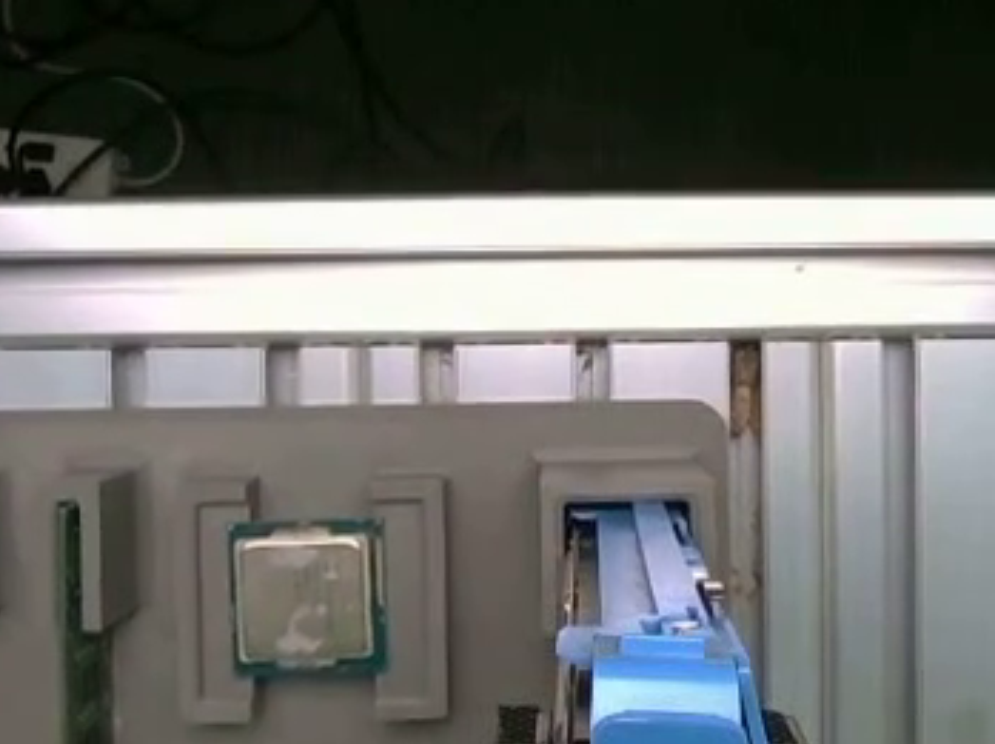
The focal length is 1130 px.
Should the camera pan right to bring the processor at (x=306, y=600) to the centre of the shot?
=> no
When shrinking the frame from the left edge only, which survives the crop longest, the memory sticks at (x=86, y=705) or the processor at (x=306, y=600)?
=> the processor
